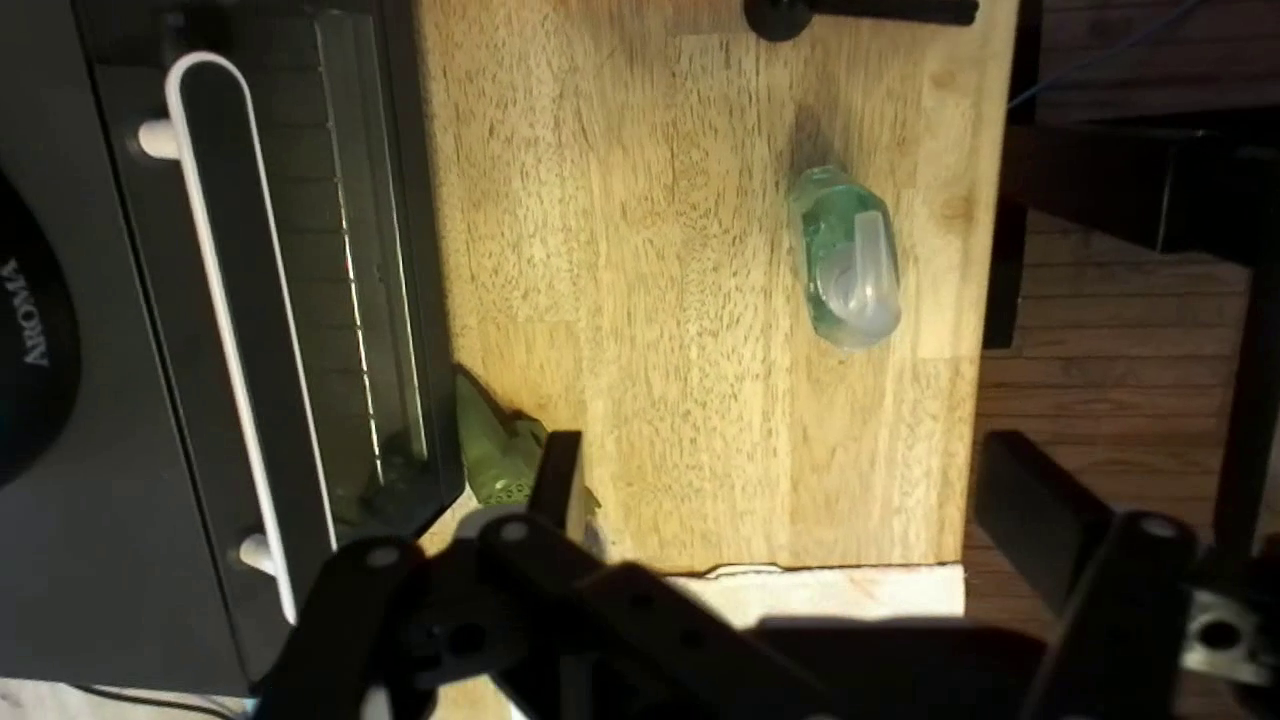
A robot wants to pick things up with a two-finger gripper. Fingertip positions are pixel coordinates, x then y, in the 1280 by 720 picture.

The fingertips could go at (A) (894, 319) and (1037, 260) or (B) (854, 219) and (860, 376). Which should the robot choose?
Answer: B

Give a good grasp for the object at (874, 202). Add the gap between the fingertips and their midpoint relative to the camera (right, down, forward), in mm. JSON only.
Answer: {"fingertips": [[785, 275], [927, 311]], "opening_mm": 55, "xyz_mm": [81, -27, 281]}

